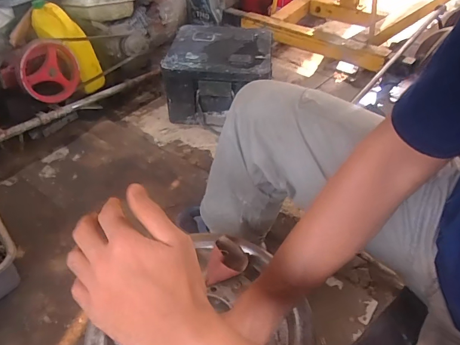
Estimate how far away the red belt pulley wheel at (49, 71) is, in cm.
112.2
